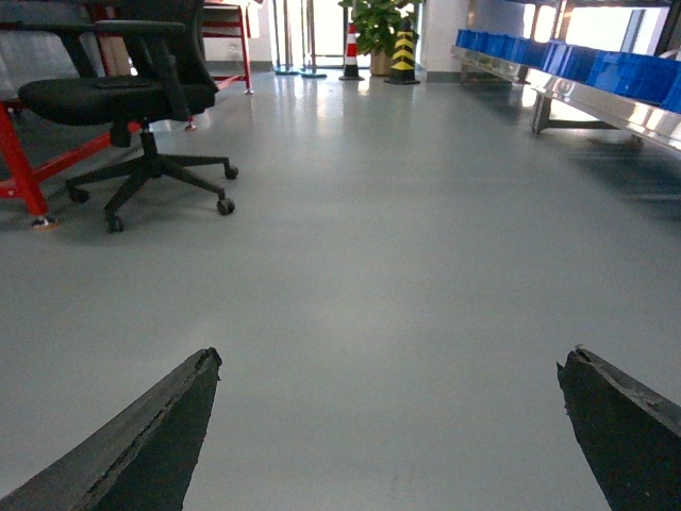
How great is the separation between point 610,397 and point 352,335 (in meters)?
0.922

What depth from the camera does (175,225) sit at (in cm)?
148.5

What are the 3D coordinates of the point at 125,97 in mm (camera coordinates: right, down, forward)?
(-657, -495, 1253)

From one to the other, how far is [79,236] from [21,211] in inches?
14.94

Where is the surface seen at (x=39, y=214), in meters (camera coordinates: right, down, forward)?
(-1.054, -0.172, 1.452)

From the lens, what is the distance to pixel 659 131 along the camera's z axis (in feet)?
4.520

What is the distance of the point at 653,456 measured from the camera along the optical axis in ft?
0.234

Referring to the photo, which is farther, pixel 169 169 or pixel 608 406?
pixel 169 169

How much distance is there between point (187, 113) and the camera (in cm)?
138.3

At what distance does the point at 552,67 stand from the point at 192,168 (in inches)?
72.74

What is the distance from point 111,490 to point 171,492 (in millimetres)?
19

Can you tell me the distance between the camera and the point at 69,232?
4.709 ft

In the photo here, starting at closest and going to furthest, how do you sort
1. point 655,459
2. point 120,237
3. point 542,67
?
point 655,459, point 120,237, point 542,67

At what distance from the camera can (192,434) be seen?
8.9 centimetres

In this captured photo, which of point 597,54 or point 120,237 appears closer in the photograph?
point 120,237

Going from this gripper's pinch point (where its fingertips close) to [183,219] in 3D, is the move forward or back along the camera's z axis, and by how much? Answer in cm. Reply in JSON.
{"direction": "forward", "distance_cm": 141.8}

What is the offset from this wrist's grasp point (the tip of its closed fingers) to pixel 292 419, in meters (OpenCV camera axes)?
(-0.111, 0.266, 0.687)

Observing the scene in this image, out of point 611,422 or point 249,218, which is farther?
point 249,218

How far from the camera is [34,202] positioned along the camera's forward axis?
1429mm

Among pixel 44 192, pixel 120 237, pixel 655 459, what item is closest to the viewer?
pixel 655 459

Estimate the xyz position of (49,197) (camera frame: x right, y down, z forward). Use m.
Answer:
(-1.199, -0.270, 1.706)

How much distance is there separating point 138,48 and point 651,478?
195.3cm

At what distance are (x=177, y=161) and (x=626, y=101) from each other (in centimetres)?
174.6

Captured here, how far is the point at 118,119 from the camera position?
1.268m

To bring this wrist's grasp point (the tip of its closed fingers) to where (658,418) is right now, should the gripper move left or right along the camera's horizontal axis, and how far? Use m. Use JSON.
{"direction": "right", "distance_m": 0.044}

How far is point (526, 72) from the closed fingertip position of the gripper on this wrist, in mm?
2738

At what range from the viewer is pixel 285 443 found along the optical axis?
29.34 inches
